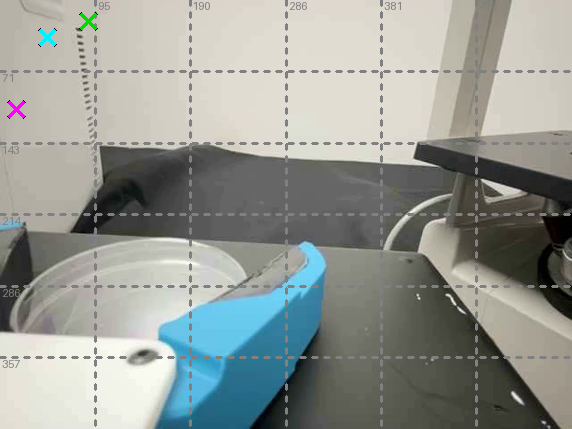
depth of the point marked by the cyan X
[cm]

Approx. 47.0cm

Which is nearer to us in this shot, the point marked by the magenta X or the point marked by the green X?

The point marked by the magenta X

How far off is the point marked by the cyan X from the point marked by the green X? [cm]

Approx. 66.6cm

